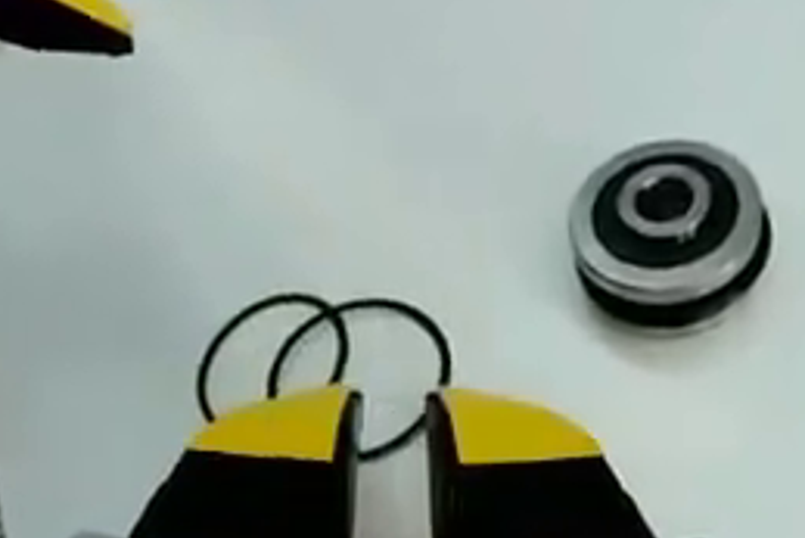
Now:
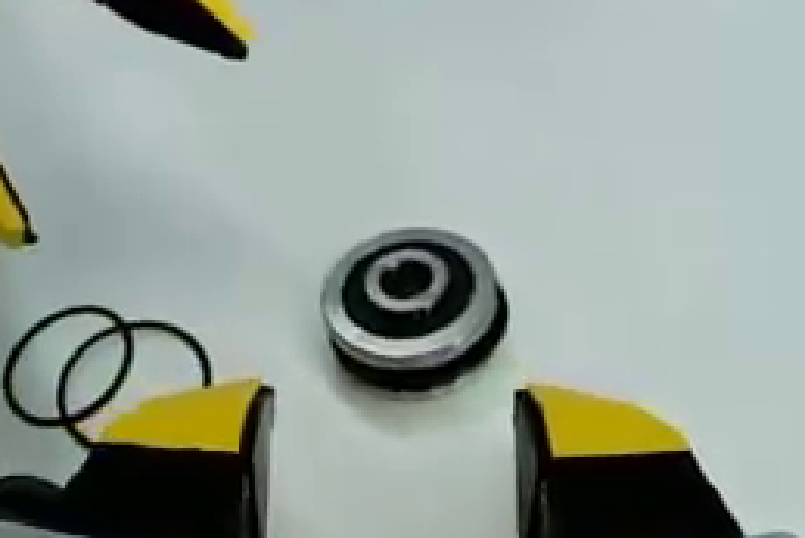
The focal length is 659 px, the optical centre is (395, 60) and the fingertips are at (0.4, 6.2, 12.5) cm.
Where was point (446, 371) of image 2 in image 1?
[712, 301]
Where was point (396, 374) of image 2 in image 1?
[658, 309]
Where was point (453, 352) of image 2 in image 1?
[720, 279]
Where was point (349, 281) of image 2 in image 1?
[599, 207]
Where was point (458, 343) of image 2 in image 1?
[725, 269]
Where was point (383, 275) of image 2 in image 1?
[638, 196]
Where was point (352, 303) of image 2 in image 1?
[605, 232]
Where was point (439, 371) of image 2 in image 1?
[706, 302]
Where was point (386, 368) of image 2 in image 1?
[649, 302]
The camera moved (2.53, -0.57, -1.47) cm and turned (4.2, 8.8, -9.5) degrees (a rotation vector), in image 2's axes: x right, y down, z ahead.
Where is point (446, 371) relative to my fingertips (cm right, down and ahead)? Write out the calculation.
Match in image 1: (712, 301)
Lens distortion: too large to triangulate
Estimated depth ≈ 13.5 cm
Right of the camera ≈ 1.1 cm
Down from the camera ≈ 6.9 cm
Offset = (right, down, depth) − fingertips = (1.1, 6.9, 13.5) − (0.4, 6.2, 12.5) = (0.7, 0.7, 1.0) cm
If I closed now, would that point be between the fingertips? maybe
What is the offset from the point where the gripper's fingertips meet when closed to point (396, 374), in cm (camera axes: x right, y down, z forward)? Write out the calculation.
Match in image 1: (658, 309)
Lens distortion: too large to triangulate
Estimated depth ≈ 13.7 cm
Right of the camera ≈ 0.0 cm
Down from the camera ≈ 7.1 cm
Offset = (right, down, depth) − fingertips = (0.0, 7.1, 13.7) − (0.4, 6.2, 12.5) = (-0.4, 0.9, 1.2) cm
If I closed now, would that point be between the fingertips? maybe
